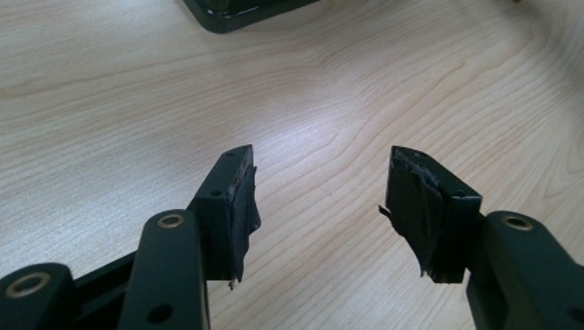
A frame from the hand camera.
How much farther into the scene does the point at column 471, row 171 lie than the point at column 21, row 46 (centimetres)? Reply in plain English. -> The front-to-back separation from the point at column 21, row 46 back to the point at column 471, row 171 is 7.5 centimetres.
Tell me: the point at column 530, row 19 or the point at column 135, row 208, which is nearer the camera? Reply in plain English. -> Looking at the point at column 530, row 19 and the point at column 135, row 208, what sits nearer the lens is the point at column 135, row 208.
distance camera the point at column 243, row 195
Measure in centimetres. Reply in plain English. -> The distance from the camera to the point at column 243, row 195 is 8.8 centimetres.
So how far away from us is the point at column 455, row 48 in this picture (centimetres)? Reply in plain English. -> The point at column 455, row 48 lies at roughly 26.5 centimetres from the camera.
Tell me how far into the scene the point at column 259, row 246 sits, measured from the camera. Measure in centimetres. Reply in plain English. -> From where the picture was taken, the point at column 259, row 246 is about 15.4 centimetres away.
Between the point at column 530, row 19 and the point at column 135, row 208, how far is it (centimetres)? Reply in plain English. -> Between the point at column 135, row 208 and the point at column 530, row 19, the distance is 42.6 centimetres.
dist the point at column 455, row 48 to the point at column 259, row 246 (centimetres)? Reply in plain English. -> The distance separating the point at column 455, row 48 and the point at column 259, row 246 is roughly 24.5 centimetres.
